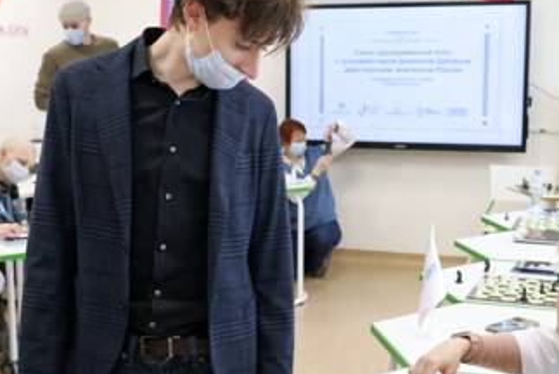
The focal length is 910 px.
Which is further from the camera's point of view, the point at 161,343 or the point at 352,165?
the point at 352,165

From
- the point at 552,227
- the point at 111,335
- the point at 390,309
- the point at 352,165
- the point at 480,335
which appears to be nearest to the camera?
the point at 111,335

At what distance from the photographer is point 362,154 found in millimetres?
7570

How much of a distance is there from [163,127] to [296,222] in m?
4.61

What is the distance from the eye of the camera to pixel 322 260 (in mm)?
7056

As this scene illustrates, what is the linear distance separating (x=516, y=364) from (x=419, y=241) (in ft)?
18.1

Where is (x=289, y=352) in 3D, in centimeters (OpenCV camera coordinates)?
(2, 34, 187)

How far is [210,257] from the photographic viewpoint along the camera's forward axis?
1.72 meters

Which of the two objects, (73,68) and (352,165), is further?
(352,165)

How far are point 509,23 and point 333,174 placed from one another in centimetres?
187

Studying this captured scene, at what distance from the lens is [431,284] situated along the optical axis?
2.41m

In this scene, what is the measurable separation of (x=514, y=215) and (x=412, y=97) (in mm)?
2503

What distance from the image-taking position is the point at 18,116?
7.29m

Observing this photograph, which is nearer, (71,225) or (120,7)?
(71,225)

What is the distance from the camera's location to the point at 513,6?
22.7ft

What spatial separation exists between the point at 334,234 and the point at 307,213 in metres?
0.33

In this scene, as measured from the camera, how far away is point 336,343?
529cm

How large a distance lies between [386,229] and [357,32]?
5.37 ft

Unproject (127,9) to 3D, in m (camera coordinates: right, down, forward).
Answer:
(-1.35, -1.58, 8.09)

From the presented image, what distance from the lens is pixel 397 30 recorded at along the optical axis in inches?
284

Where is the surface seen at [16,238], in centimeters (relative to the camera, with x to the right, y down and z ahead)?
(-123, 24, 424)

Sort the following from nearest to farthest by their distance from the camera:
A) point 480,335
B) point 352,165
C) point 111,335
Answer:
point 111,335 < point 480,335 < point 352,165

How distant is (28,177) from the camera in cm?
487
